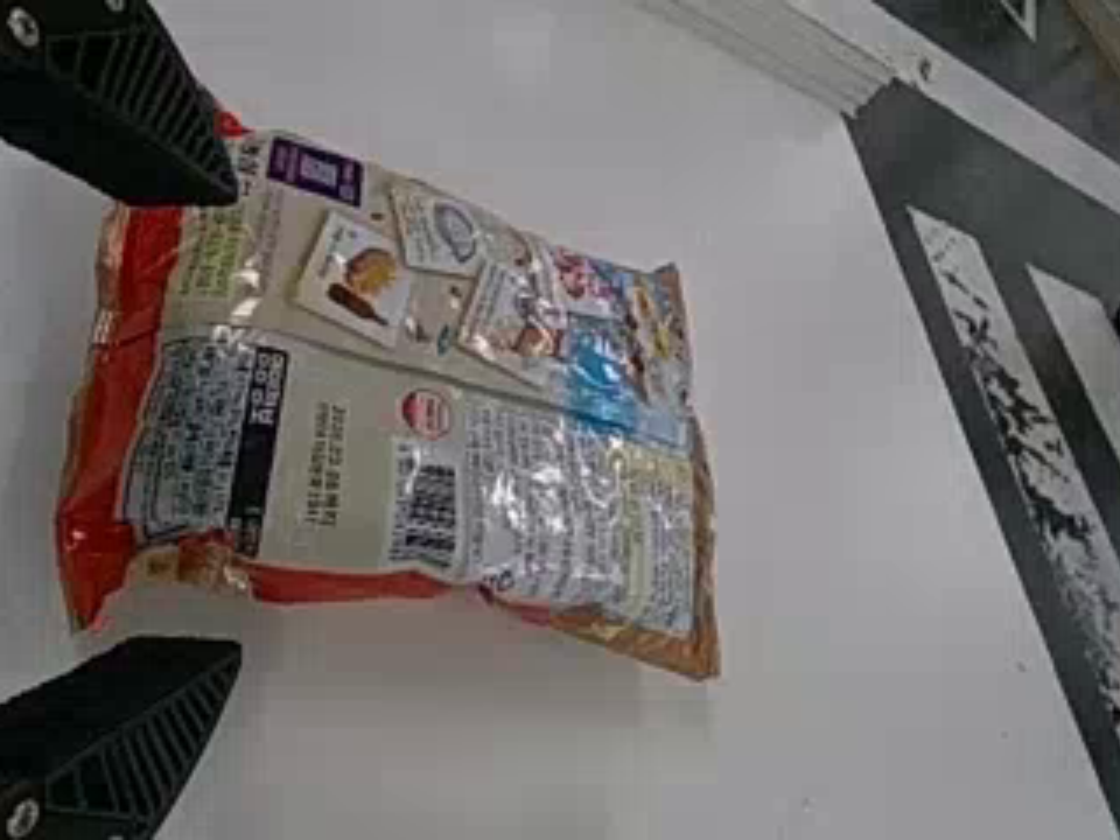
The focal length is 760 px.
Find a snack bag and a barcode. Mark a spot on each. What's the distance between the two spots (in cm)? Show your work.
Snack bag: pixel (386, 421), depth ≈ 20.9 cm
Barcode: pixel (421, 537), depth ≈ 19.8 cm
Gap in the image plane ≈ 3.2 cm
Depth gap = 20.9 − 19.8 = 1.1 cm
Distance = √(gap in the image plane² + depth gap²) = √(3.2² + 1.1²) = 3.4 cm
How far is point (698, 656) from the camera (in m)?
0.250
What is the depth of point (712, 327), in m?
0.394
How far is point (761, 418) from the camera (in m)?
0.379
